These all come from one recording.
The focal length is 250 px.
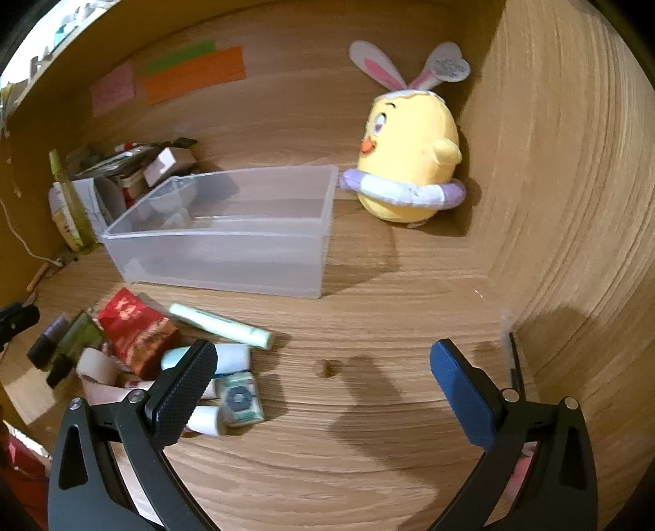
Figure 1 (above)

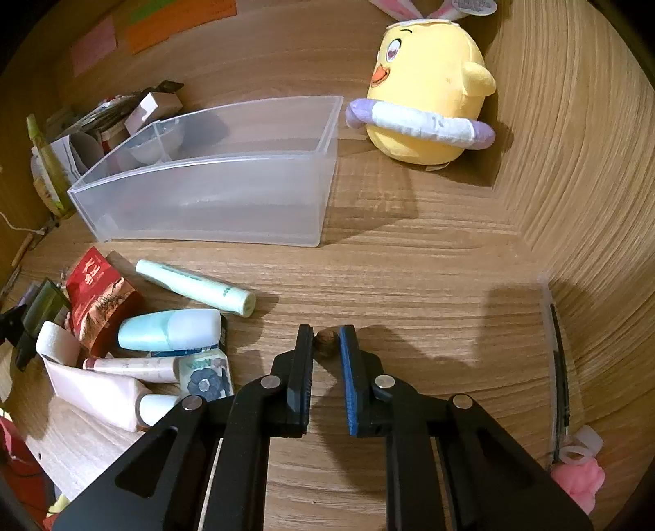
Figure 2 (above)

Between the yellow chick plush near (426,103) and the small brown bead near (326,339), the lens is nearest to the small brown bead.
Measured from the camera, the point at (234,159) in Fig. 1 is 401 mm away.
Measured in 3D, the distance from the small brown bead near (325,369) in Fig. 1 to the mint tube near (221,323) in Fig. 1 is 93 mm.
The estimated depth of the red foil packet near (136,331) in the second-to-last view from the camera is 164 mm.
